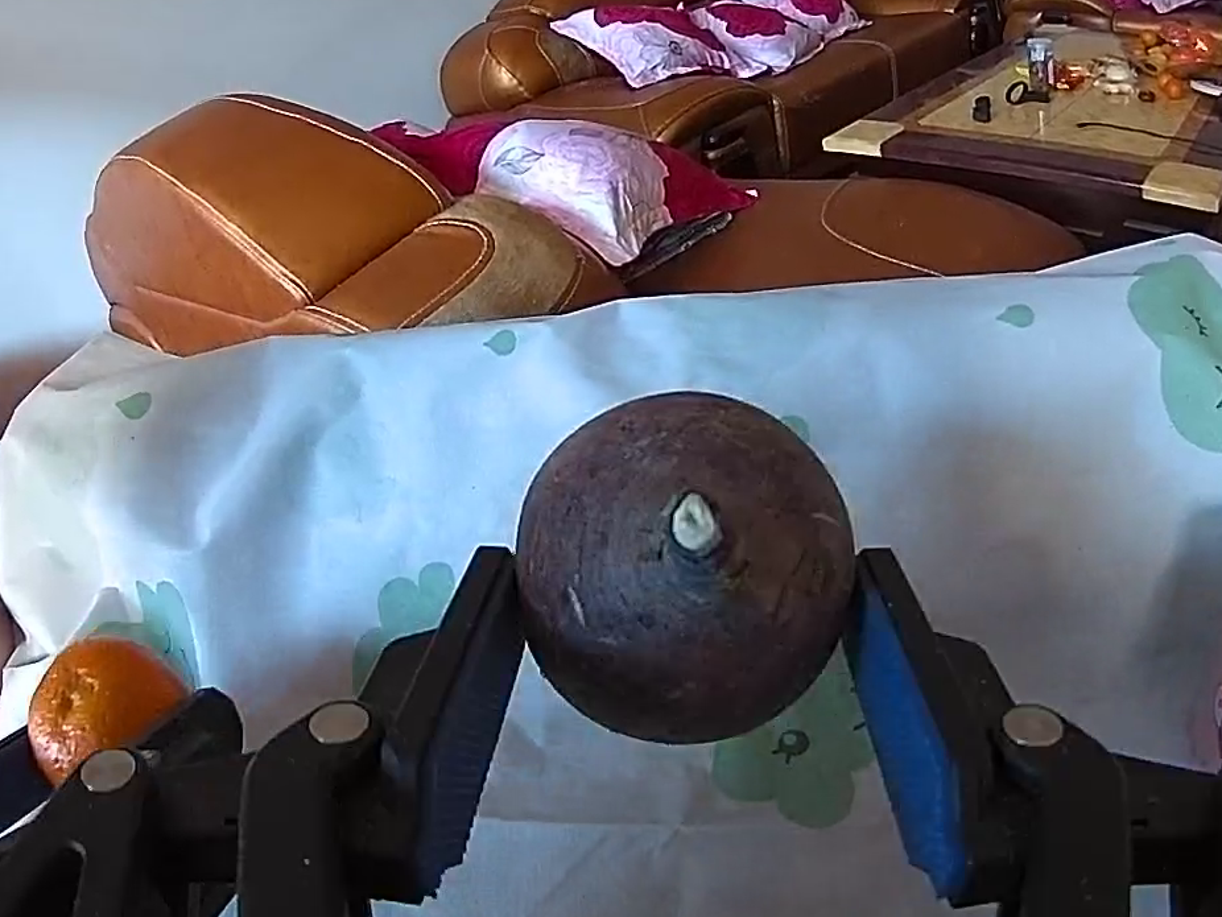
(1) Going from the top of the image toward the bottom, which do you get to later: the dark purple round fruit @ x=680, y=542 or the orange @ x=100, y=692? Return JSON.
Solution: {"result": "the orange"}
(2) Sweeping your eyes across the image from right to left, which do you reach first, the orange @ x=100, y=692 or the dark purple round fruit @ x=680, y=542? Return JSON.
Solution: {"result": "the dark purple round fruit"}
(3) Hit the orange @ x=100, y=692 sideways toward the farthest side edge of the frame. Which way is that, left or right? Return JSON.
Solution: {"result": "right"}
